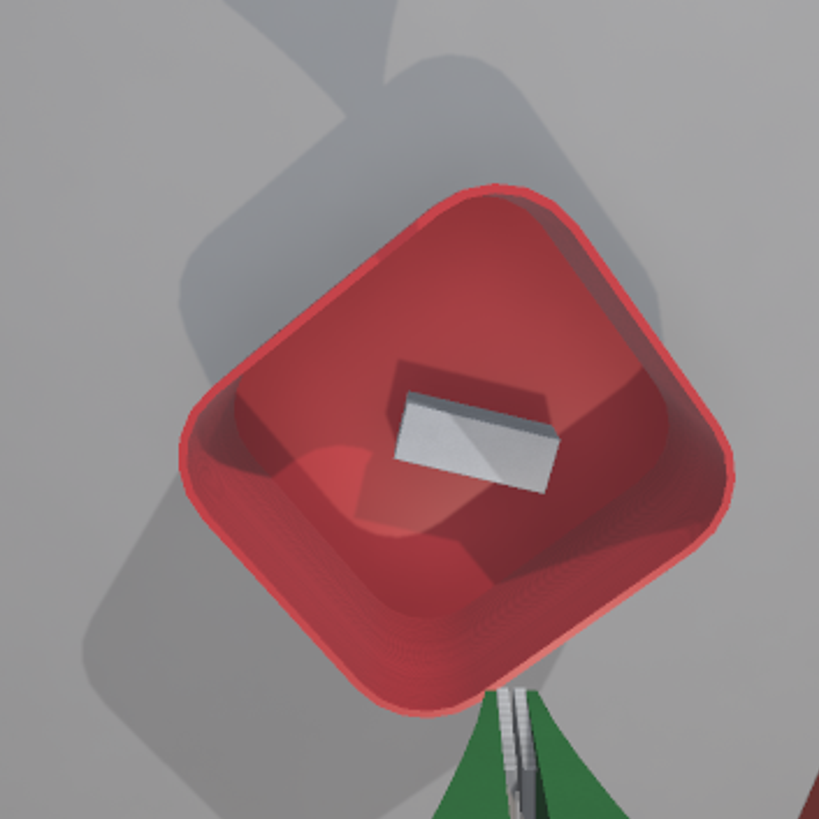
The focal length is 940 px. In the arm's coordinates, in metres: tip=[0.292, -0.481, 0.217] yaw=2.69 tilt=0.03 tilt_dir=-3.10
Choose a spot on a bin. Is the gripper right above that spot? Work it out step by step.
Bin: at (432, 541)
Where the gripper would land: (468, 455)
Offset right in the picture ≈ -0.015 m
Offset up in the picture ≈ -0.045 m
Picture right, in the arm's axes = (cos(yaw), sin(yaw)) = (cos(2.69), sin(2.69)) = (-0.900, 0.436)
Picture up, in the arm's axes = (-sin(yaw), cos(yaw)) = (-0.436, -0.900)
Move = offset right × picture right + offset up × picture up = -0.015 × (-0.900, 0.436) + (-0.045) × (-0.436, -0.900) = (0.033, 0.034) m
Goal = tip + move = (0.292, -0.481) + (0.033, 0.034) = (0.325, -0.447) m
Distance to move = √(0.033² + 0.034²) = 0.047 m
Lined up (within 0.02 m)? 0.047 ≥ 0.02, so no
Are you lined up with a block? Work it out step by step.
Block: at (476, 441)
Where the gripper would land: (468, 455)
Offset right in the picture ≈ 0.004 m
Offset up in the picture ≈ 0.006 m
Picture right, in the arm's axes = (cos(yaw), sin(yaw)) = (cos(2.69), sin(2.69)) = (-0.900, 0.436)
Picture up, in the arm's axes = (-sin(yaw), cos(yaw)) = (-0.436, -0.900)
Move = offset right × picture right + offset up × picture up = 0.004 × (-0.900, 0.436) + 0.006 × (-0.436, -0.900) = (-0.006, -0.004) m
Goal = tip + move = (0.292, -0.481) + (-0.006, -0.004) = (0.286, -0.485) m
Distance to move = √((-0.006)² + (-0.004)²) = 0.007 m
Lined up (within 0.02 m)? 0.007 < 0.02, so yes
